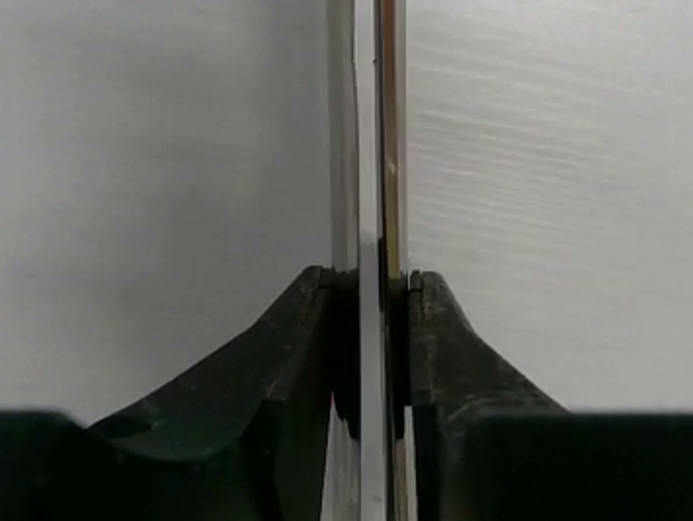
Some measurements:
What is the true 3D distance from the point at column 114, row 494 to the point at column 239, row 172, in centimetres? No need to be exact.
12 centimetres

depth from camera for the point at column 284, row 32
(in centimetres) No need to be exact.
15 centimetres

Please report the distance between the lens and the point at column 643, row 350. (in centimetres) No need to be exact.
18 centimetres

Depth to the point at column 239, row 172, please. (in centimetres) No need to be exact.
16 centimetres

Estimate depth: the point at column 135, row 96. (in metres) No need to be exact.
0.15 metres

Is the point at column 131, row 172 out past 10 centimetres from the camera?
yes

